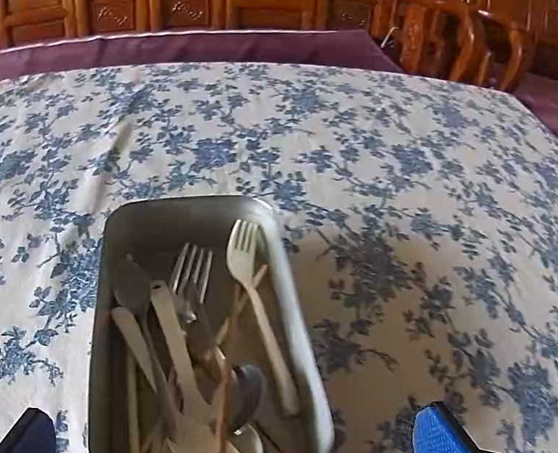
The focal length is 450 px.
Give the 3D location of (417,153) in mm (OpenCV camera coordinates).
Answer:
(172, -93, 532)

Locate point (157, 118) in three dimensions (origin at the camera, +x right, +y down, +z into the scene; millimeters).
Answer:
(-148, -136, 532)

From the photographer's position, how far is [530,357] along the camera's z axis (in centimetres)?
31.5

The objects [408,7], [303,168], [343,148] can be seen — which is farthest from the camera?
[408,7]

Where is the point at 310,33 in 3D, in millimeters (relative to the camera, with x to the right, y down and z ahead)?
(99, -560, 1214)

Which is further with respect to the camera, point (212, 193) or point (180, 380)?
point (212, 193)

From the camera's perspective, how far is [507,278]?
1.253 ft

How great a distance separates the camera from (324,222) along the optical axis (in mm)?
409

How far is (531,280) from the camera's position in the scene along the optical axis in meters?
0.385

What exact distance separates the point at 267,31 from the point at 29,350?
1137 mm

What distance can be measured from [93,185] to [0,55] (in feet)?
3.268

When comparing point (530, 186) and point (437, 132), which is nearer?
point (530, 186)

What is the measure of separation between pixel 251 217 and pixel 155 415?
162 millimetres

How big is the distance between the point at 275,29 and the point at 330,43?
0.639 ft

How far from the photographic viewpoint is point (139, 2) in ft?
3.784

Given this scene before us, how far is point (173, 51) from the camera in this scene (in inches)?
40.57

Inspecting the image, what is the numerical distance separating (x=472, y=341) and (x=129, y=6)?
125.6 cm

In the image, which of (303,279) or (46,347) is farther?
(303,279)

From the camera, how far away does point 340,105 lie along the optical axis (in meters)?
0.607

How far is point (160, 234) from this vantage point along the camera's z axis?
0.338 metres

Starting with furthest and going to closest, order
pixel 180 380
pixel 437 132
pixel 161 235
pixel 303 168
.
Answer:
1. pixel 437 132
2. pixel 303 168
3. pixel 161 235
4. pixel 180 380

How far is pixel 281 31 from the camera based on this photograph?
3.988 feet

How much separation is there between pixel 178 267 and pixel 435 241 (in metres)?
0.240
